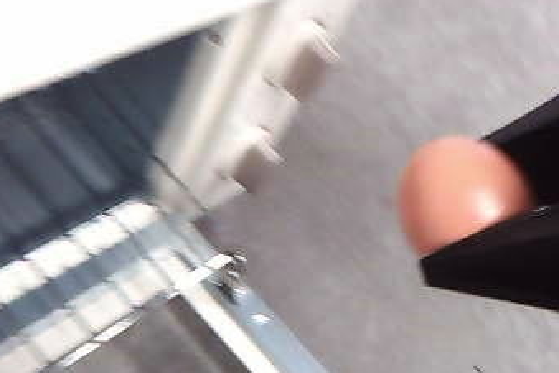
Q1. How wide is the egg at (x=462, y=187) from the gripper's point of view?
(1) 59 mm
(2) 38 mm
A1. 2

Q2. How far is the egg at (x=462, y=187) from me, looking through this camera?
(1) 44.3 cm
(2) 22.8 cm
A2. 2

